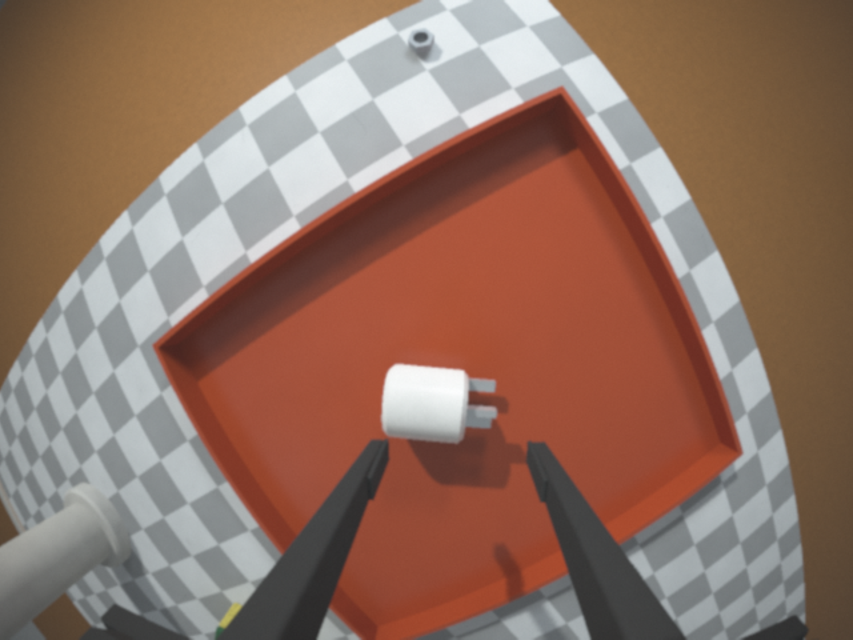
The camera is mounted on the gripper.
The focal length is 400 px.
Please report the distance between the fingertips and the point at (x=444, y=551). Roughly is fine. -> about 140 mm
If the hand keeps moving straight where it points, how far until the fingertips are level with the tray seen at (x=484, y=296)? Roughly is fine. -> about 86 mm
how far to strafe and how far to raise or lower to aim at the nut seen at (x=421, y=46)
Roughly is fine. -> 25 mm to the left, 229 mm up
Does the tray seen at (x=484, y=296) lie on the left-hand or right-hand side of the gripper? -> right
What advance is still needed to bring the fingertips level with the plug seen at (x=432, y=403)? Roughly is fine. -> about 41 mm
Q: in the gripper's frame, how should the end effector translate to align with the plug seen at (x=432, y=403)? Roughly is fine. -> 13 mm to the left, 8 mm up
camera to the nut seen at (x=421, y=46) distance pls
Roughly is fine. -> about 220 mm
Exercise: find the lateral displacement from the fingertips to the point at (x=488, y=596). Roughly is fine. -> 22 mm to the right
